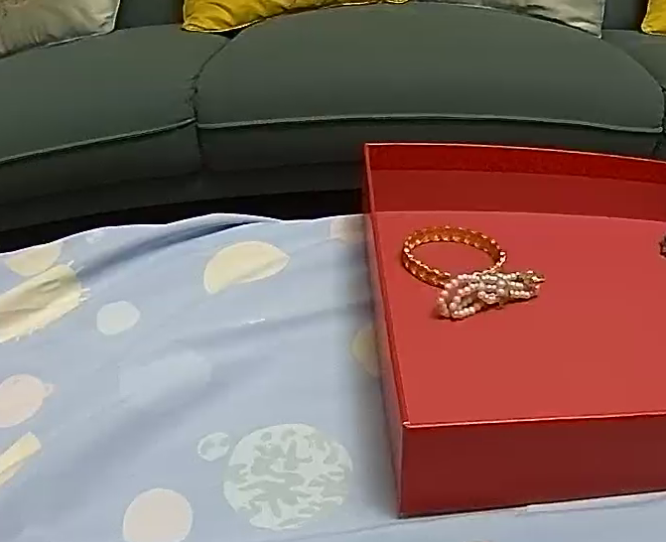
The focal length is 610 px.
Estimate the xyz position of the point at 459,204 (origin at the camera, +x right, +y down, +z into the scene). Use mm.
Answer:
(81, -45, 402)

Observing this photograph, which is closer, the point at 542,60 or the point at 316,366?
the point at 316,366

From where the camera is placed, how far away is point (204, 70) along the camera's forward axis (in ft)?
2.932

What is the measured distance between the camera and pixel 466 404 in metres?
0.257

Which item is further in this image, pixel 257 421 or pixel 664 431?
pixel 257 421

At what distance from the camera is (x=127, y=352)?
0.301 m

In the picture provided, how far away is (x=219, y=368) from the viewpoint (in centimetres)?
28.1

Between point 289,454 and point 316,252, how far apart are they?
152mm

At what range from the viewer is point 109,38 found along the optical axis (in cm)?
106.1

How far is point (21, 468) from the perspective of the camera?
0.231 m

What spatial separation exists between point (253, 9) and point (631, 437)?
42.91 inches

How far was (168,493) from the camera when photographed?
229mm

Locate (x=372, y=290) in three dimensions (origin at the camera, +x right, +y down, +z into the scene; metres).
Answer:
(0.019, 0.010, 0.303)

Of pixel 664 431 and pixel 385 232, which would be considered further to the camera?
pixel 385 232

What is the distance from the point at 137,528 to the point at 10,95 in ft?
3.058

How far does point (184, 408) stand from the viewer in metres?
0.263

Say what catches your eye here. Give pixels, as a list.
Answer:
- gold chain bangle [451,249]
- bundled pearl strand [488,292]

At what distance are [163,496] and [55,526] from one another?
4.8 cm
